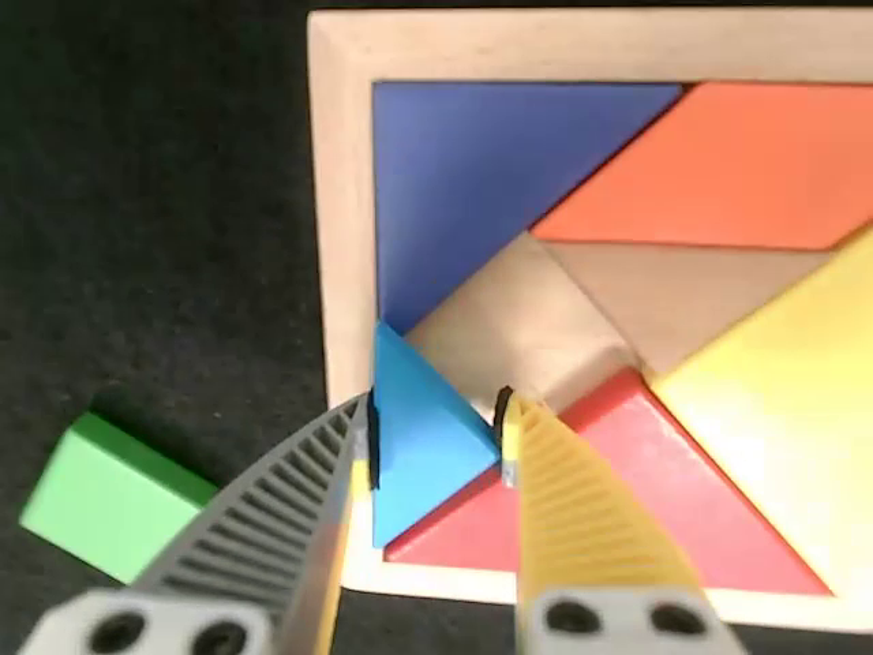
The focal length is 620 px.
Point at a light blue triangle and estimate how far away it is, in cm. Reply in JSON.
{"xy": [416, 437], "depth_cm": 11.4}
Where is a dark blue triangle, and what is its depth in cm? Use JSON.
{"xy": [465, 178], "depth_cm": 10.8}
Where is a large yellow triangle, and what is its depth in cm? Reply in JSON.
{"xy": [764, 437], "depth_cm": 12.0}
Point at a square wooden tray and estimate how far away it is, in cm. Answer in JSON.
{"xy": [341, 206], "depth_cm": 11.2}
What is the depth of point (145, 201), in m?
0.122
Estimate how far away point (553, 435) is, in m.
0.108
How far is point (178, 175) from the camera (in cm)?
11.9
